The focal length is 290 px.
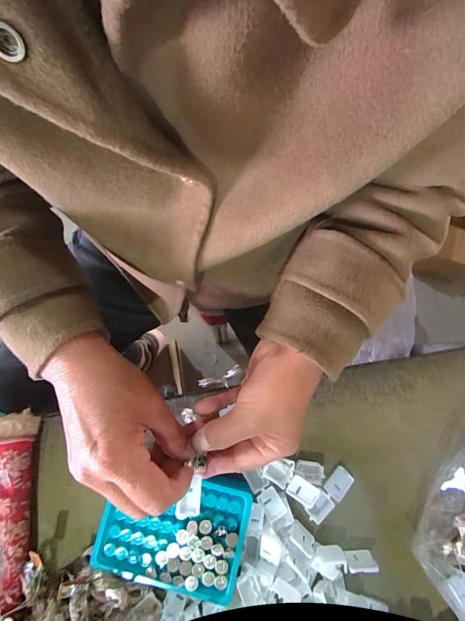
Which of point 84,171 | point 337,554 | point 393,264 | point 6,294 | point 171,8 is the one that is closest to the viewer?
point 171,8

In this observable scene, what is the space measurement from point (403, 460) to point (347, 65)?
1.066 feet

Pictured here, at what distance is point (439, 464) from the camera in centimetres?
28.1

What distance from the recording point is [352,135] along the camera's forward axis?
0.15 meters

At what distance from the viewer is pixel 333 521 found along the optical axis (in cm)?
28.2

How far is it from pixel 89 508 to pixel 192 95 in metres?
0.36

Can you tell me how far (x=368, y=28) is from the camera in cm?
12.8

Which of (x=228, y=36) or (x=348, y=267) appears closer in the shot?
(x=228, y=36)

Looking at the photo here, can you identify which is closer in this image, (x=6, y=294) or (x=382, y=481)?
(x=6, y=294)

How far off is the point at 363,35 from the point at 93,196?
17.7 centimetres

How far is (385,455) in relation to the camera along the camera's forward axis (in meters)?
0.29

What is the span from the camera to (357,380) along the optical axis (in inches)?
11.98

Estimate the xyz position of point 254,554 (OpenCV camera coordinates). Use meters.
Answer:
(0.021, 0.233, 0.276)

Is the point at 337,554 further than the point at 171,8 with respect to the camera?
Yes

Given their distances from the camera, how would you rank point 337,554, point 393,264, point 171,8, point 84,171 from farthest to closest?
point 337,554 → point 393,264 → point 84,171 → point 171,8

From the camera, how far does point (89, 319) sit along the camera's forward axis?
225mm

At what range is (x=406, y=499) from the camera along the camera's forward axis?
0.28 m

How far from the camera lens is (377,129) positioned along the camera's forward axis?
5.68 inches

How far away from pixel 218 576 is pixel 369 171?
0.34 meters

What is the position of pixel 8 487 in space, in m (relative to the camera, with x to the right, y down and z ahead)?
(-0.216, 0.170, 0.278)

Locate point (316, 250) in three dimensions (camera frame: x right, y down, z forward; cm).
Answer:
(7.0, -5.0, 24.2)

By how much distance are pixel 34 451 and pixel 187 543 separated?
0.581ft

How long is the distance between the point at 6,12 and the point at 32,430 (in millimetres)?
317
